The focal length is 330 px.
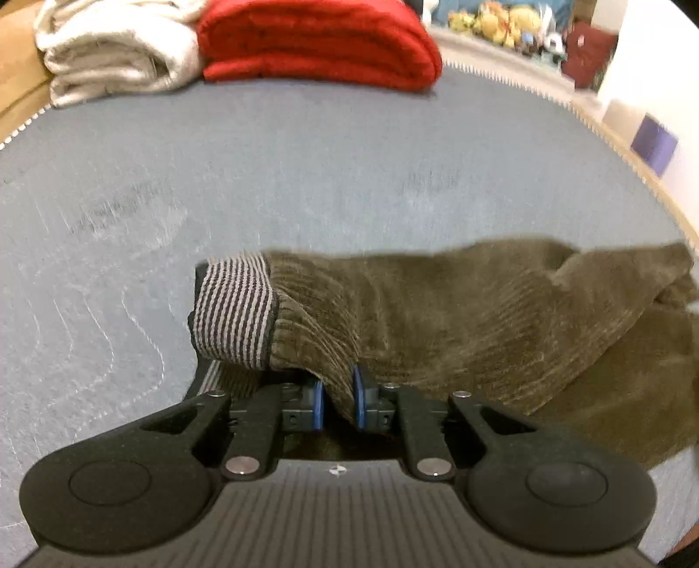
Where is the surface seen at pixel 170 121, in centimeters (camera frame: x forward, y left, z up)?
(45.6, 30.2, 29.8)

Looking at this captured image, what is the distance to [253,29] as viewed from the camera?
490mm

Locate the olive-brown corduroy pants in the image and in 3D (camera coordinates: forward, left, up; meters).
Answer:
[459, 315], at (0.195, -0.074, -0.015)

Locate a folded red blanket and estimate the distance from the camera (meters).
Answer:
(318, 42), 0.528 meters

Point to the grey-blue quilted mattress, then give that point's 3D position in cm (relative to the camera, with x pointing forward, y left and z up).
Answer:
[305,174], at (37.0, 4.3, 13.9)

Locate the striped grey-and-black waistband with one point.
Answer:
(233, 313)

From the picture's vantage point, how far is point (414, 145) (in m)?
0.458

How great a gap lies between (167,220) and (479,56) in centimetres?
123.1

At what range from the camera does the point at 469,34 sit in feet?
3.270

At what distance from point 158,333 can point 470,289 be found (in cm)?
23.0

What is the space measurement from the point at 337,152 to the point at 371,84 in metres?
0.349

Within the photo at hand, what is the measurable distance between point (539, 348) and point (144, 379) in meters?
0.272

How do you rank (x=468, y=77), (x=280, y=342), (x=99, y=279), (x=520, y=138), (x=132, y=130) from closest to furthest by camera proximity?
(x=280, y=342), (x=99, y=279), (x=132, y=130), (x=520, y=138), (x=468, y=77)

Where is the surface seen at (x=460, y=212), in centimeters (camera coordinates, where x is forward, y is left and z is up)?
(36.0, -14.1, 9.4)

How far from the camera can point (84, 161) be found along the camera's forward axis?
1.206 ft

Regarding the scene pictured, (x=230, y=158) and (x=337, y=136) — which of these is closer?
(x=230, y=158)

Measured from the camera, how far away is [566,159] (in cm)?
56.2

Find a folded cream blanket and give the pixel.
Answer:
[114,47]

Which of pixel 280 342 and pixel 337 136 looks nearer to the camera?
pixel 280 342

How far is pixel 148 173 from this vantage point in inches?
13.82

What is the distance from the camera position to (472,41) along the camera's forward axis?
860 millimetres

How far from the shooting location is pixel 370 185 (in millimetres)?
369
